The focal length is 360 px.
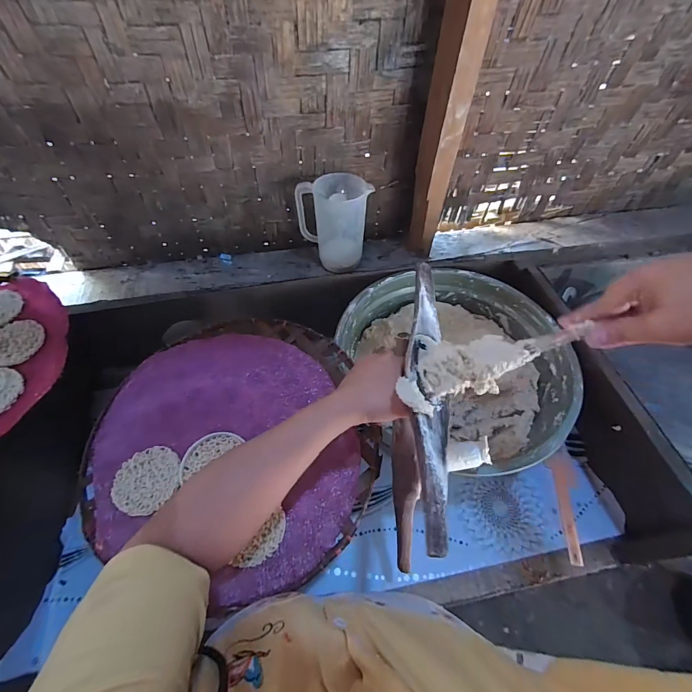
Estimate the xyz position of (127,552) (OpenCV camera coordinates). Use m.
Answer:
(-0.167, 0.158, 0.273)

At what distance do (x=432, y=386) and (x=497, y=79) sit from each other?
26.22 inches

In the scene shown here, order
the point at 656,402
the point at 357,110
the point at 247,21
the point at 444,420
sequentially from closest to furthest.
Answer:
1. the point at 444,420
2. the point at 247,21
3. the point at 357,110
4. the point at 656,402

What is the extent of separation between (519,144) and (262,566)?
3.042 feet

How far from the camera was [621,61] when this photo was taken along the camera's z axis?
27.10 inches

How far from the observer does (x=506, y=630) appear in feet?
3.679

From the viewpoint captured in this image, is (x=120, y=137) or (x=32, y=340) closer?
(x=32, y=340)

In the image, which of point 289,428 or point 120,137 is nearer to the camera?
point 289,428

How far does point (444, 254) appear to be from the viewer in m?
0.882

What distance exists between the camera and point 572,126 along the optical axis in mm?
782

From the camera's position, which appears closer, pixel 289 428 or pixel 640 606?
pixel 289 428

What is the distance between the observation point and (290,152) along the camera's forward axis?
688 mm

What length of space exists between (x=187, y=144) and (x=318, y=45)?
27.7cm

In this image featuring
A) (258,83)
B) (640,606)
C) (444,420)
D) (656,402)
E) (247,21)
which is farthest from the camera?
(640,606)

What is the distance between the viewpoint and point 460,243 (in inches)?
35.90

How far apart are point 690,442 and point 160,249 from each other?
115.6 cm

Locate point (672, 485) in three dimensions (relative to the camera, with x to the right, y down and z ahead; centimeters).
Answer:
(45.8, 19.5, 49.9)

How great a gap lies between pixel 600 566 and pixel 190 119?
1.005m

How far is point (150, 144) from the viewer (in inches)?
24.50

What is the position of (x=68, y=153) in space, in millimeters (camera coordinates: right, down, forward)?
(-489, -339, 627)

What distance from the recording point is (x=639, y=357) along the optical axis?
28.86 inches

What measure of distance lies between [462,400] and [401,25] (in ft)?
2.162

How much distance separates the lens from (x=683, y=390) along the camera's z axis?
67.7cm
